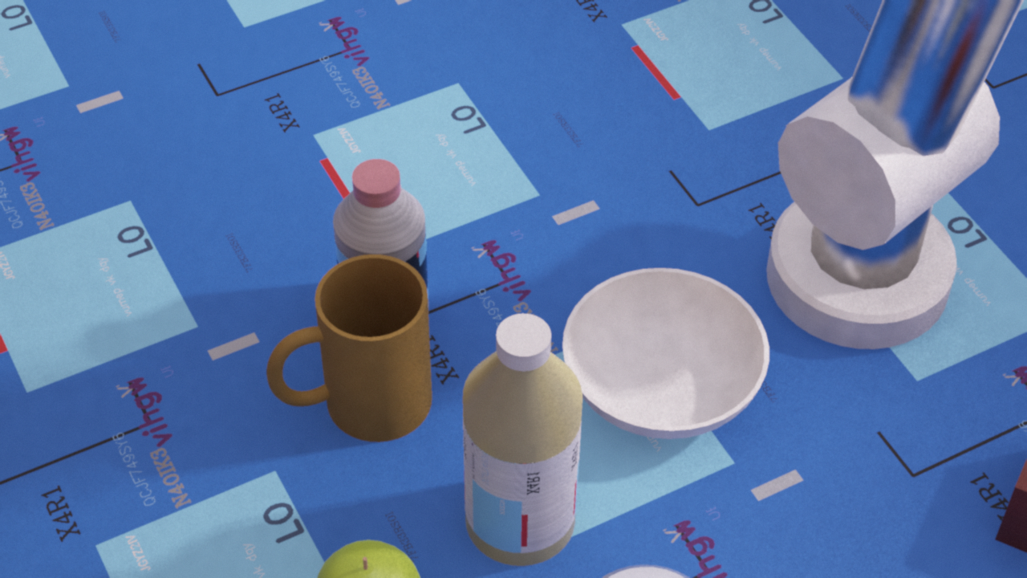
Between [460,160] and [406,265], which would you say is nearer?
[406,265]

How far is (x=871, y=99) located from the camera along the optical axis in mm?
1116

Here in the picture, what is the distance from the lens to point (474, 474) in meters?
1.087

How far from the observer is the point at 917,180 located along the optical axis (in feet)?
3.719

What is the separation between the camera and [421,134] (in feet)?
4.509

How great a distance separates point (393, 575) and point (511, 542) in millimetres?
84

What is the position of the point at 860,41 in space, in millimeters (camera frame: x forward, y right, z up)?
(1442, 268, 191)

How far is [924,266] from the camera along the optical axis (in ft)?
4.100

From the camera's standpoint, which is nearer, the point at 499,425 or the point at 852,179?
the point at 499,425

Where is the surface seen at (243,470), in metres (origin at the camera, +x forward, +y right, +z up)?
(1.182, -0.171, -0.115)

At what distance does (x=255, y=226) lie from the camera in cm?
131.5

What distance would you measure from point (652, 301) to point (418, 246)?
0.167 metres

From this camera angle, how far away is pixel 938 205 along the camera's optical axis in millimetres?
1333

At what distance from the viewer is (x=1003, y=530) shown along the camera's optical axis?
3.749ft

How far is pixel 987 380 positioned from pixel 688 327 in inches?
7.87

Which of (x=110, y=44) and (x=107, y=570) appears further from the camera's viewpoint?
(x=110, y=44)

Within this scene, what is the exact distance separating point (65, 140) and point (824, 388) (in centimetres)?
57.8
